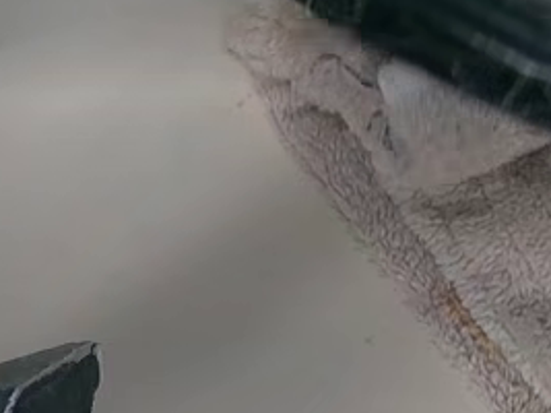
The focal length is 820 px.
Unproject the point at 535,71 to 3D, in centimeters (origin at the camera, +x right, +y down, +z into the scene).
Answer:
(5.8, -3.0, 18.4)

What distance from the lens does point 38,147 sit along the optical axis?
0.877ft

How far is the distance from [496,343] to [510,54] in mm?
80

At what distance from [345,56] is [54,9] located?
106 mm

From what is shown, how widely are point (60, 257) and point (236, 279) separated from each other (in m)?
0.055

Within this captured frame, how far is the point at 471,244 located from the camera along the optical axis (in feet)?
0.756

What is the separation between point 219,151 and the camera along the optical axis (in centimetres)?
25.7

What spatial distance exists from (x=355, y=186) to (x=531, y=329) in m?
0.065

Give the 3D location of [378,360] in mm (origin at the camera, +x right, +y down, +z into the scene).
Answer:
(29, 43, 224)

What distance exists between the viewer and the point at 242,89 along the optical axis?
264 millimetres

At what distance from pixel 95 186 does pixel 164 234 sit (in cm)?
2.9

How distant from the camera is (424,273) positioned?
23.0cm

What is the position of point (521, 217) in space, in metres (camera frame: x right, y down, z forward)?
(0.069, 0.003, 0.230)

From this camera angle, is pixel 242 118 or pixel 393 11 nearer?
pixel 393 11

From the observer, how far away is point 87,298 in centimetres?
24.3

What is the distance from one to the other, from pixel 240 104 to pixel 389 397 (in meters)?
0.103

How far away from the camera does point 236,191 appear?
0.250 metres

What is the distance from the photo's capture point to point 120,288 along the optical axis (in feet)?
0.796

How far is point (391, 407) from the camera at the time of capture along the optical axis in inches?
8.59
